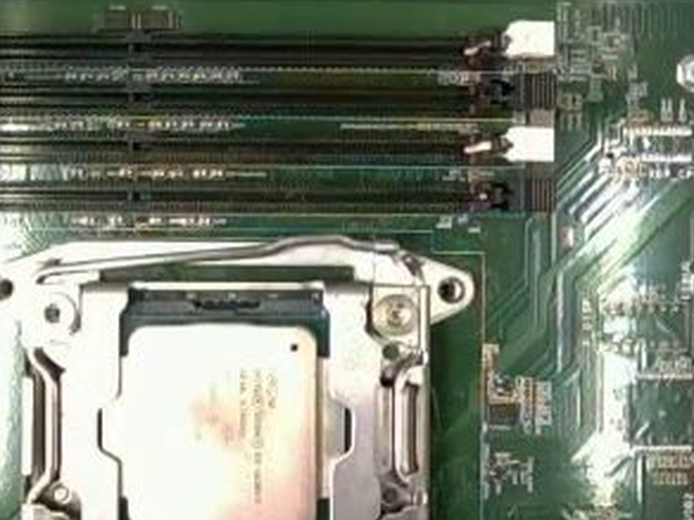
**What's the depth to the seated cpu located at (222,419)?
(A) 128 mm
(B) 87 mm
(C) 189 mm**
C

**What is the depth value of the surface at (105,67)?
(A) 192 mm
(B) 324 mm**
A

**I'd like the distance from the camera to the surface at (295,224).
(A) 93 mm
(B) 44 mm
(C) 197 mm**
C

**Camera-to-surface at (462,378) range?
(A) 432 mm
(B) 929 mm
(C) 201 mm**
C

**What distance separates the surface at (407,138) from the camera?
(A) 196 mm
(B) 318 mm
(C) 515 mm**
A

**How far is the surface at (431,288) from me, looking through this camera?
(A) 138 mm
(B) 198 mm**
B

**In three-dimensional space, how far apart are the seated cpu located at (222,419) and the surface at (462,378)?
(A) 318 mm
(B) 94 mm
(C) 173 mm
(D) 51 mm**
D

